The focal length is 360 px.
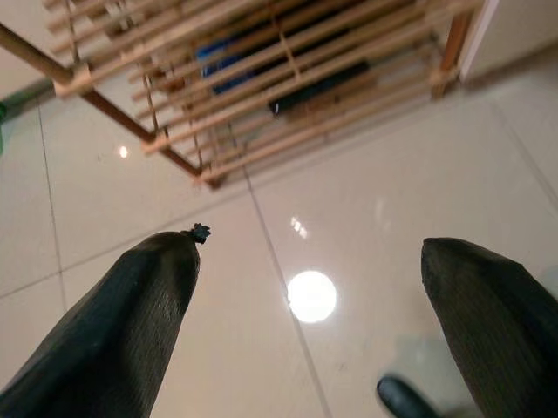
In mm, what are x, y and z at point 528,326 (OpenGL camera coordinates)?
(43, -20, -61)

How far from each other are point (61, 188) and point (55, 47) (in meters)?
0.652

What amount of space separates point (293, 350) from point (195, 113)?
1.649ft

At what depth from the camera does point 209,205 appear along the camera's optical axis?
85.0 centimetres

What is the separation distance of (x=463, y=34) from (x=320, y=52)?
28.0 centimetres

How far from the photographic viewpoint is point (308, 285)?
74.8 cm

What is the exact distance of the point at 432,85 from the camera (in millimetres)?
801

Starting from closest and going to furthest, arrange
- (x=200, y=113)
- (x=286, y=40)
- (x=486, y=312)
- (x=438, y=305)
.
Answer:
(x=486, y=312), (x=438, y=305), (x=286, y=40), (x=200, y=113)

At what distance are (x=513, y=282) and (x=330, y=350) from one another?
69.6cm

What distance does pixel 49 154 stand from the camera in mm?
1014

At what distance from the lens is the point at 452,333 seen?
3.36 inches

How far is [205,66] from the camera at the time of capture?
1.925 feet

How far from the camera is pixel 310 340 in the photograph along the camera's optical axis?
0.722 metres

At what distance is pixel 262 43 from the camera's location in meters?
0.583

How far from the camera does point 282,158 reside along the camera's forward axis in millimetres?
836

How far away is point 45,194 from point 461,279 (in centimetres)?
114.1

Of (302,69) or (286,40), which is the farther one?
(302,69)

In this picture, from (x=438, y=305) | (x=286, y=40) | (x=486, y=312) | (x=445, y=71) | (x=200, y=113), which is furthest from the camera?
(x=445, y=71)

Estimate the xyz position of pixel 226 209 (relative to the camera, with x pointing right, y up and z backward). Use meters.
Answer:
(-0.128, -0.001, -0.838)

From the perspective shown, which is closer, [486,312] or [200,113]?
[486,312]

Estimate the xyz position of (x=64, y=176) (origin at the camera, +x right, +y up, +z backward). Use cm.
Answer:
(-59.9, 9.1, -97.9)

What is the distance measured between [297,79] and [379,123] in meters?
0.264

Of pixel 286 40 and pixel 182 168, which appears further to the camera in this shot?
pixel 182 168
